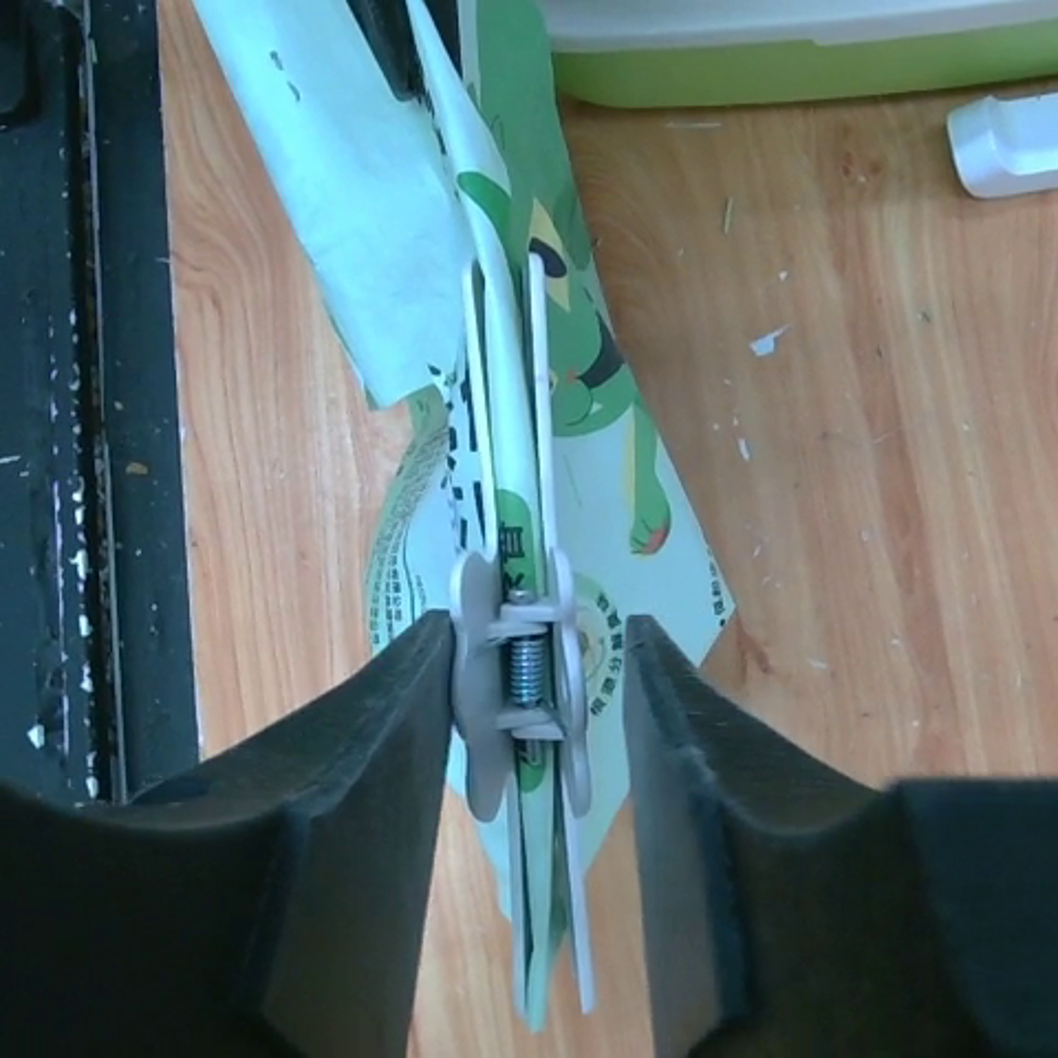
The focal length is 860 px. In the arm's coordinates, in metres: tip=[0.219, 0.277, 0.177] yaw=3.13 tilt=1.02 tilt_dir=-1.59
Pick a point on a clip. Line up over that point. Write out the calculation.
Clip: at (521, 673)
Where the gripper would land: (538, 636)
Offset right in the image ≈ -0.004 m
Offset up in the image ≈ -0.007 m
Image right, in the arm's axes = (cos(yaw), sin(yaw)) = (cos(3.13), sin(3.13)) = (-1.000, 0.012)
Image up, in the arm's axes = (-sin(yaw), cos(yaw)) = (-0.012, -1.000)
Move = offset right × image right + offset up × image up = -0.004 × (-1.000, 0.012) + (-0.007) × (-0.012, -1.000) = (0.004, 0.007) m
Goal = tip + move = (0.219, 0.277) + (0.004, 0.007) = (0.223, 0.284) m
Distance to move = √(0.004² + 0.007²) = 0.008 m
Lined up before moving (within 0.02 m)? 0.008 < 0.02, so yes
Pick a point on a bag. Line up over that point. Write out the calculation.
Bag: at (605, 441)
Where the gripper would land: (538, 636)
Offset right in the image ≈ 0.013 m
Offset up in the image ≈ 0.043 m
Image right, in the arm's axes = (cos(yaw), sin(yaw)) = (cos(3.13), sin(3.13)) = (-1.000, 0.012)
Image up, in the arm's axes = (-sin(yaw), cos(yaw)) = (-0.012, -1.000)
Move = offset right × image right + offset up × image up = 0.013 × (-1.000, 0.012) + 0.043 × (-0.012, -1.000) = (-0.014, -0.043) m
Goal = tip + move = (0.219, 0.277) + (-0.014, -0.043) = (0.205, 0.234) m
Distance to move = √((-0.014)² + (-0.043)²) = 0.045 m
Lined up before moving (within 0.02 m)? 0.045 ≥ 0.02, so no
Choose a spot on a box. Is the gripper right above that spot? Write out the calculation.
Box: at (869, 56)
Where the gripper would land: (538, 636)
Offset right in the image ≈ 0.106 m
Offset up in the image ≈ 0.196 m
Image right, in the arm's axes = (cos(yaw), sin(yaw)) = (cos(3.13), sin(3.13)) = (-1.000, 0.012)
Image up, in the arm's axes = (-sin(yaw), cos(yaw)) = (-0.012, -1.000)
Move = offset right × image right + offset up × image up = 0.106 × (-1.000, 0.012) + 0.196 × (-0.012, -1.000) = (-0.108, -0.195) m
Goal = tip + move = (0.219, 0.277) + (-0.108, -0.195) = (0.111, 0.082) m
Distance to move = √((-0.108)² + (-0.195)²) = 0.223 m
Lined up (within 0.02 m)? 0.223 ≥ 0.02, so no
